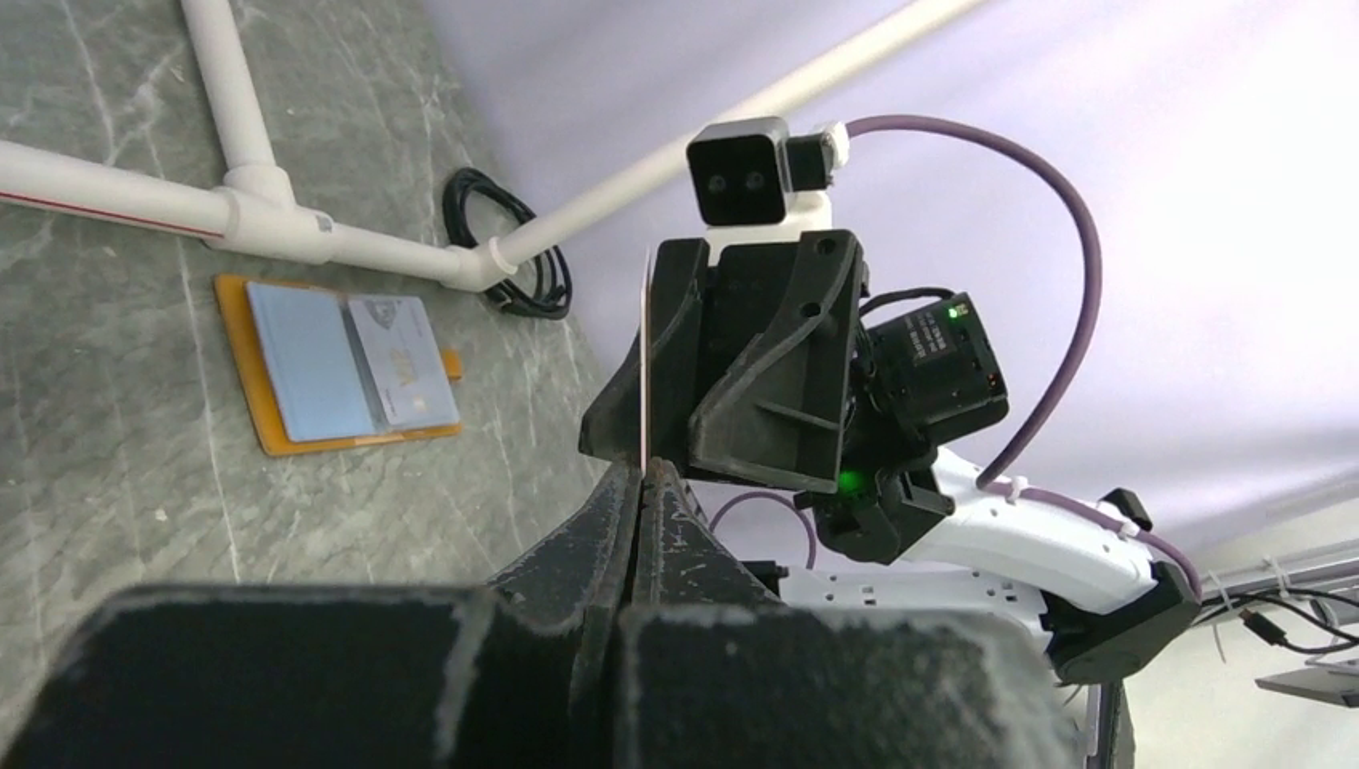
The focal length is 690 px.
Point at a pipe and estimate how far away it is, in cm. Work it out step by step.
Location: (68, 185)
Opposite edges: (106, 219), (118, 169)
Size in pixels = √((118 − 106)² + (219 − 169)²) = 51 px
Actual size ≈ 2.3 cm
Distance = focal length × actual size ÷ size in pixels = 690 × 2.3 ÷ 51 = 31.1 cm
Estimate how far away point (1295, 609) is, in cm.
66.8
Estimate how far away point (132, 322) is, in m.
0.326
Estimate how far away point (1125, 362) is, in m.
0.672
